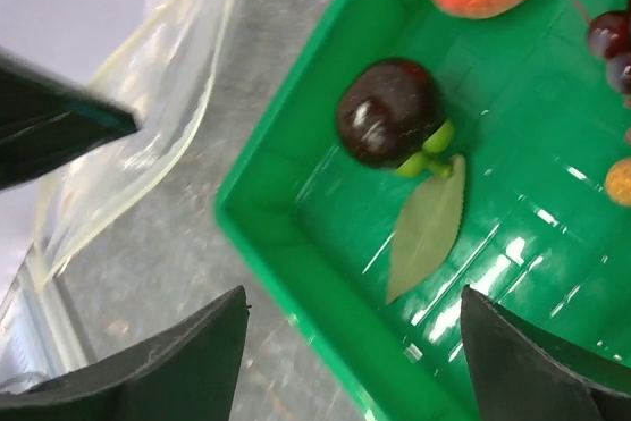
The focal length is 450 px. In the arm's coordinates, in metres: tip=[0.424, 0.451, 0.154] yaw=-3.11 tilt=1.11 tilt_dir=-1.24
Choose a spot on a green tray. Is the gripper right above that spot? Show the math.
Green tray: pixel (624, 281)
Going straight down, the gripper lands at: (471, 303)
Error right in the picture ≈ 0.078 m
Error up in the picture ≈ 0.010 m
Picture right, in the arm's axes = (cos(yaw), sin(yaw)) = (cos(-3.11), sin(-3.11)) = (-1.000, -0.032)
Picture up, in the arm's axes = (-sin(yaw), cos(yaw)) = (0.032, -1.000)
Move = error right · picture right + error up · picture up = 0.078 · (-1.000, -0.032) + 0.010 · (0.032, -1.000) = (-0.078, -0.012) m
New position = tip + move = (0.424, 0.451) + (-0.078, -0.012) = (0.346, 0.439) m
Distance to move = √((-0.078)² + (-0.012)²) = 0.079 m
Lined up (within 0.02 m)? 0.079 ≥ 0.02, so no
